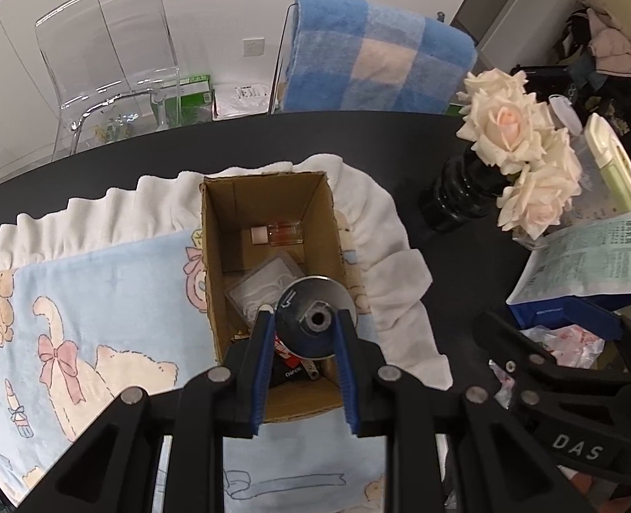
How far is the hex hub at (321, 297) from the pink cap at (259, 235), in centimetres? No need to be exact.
about 22 centimetres
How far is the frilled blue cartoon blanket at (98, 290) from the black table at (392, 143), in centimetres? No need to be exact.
about 50 centimetres
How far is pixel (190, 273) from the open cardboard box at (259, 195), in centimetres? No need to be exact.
about 15 centimetres
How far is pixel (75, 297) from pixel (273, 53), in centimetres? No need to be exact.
about 119 centimetres
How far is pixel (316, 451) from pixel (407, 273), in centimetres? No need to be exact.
about 25 centimetres
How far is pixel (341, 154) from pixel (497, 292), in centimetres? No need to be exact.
about 35 centimetres
